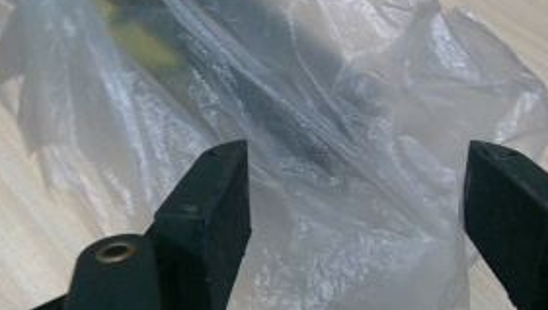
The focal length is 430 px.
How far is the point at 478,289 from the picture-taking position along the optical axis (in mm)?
185

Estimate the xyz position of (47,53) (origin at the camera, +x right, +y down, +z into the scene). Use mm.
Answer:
(-116, -53, 232)

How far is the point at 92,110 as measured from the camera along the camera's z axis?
0.22m

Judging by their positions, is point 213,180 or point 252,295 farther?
point 252,295

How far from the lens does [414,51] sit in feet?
0.75

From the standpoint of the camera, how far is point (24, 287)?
0.671 ft

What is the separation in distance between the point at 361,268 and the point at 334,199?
0.03 m

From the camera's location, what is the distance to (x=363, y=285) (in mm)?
183

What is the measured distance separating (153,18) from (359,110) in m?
0.13

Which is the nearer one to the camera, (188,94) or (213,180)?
(213,180)

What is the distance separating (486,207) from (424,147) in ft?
0.41

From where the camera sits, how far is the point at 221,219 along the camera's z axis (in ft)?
0.26

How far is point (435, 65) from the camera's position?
0.738ft

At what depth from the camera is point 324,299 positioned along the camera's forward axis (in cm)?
18.4

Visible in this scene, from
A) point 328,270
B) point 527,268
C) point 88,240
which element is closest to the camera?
point 527,268

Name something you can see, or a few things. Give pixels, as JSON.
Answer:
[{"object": "bag", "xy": [318, 59]}]

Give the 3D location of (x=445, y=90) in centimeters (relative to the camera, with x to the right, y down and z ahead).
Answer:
(9.3, -3.5, 22.0)

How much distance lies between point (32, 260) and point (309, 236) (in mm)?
129
